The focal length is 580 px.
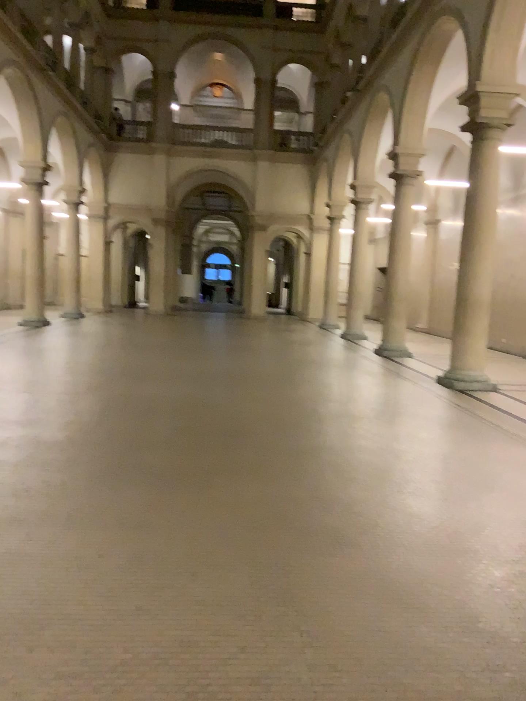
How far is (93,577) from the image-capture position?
9.51 ft

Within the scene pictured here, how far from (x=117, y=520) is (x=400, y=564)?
1690 millimetres

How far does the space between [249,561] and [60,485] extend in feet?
5.48

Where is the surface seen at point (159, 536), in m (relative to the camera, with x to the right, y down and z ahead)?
(-0.60, 1.12, 3.38)

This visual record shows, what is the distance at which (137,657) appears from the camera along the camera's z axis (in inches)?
91.5

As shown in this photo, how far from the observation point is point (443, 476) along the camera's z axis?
15.3 ft

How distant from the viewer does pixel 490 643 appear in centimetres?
253

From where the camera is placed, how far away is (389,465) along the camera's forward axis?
4883 millimetres

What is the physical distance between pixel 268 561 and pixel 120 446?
2242mm

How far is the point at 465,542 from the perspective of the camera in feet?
11.5

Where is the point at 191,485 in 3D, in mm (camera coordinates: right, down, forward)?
(-512, 1035, 4246)

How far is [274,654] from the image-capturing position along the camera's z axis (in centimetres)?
238

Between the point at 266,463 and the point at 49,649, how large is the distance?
2646 millimetres

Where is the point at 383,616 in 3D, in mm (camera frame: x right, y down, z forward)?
(561, 1261, 2686)

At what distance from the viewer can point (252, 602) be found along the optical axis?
8.99 ft

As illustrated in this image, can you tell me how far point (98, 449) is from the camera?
16.0 ft
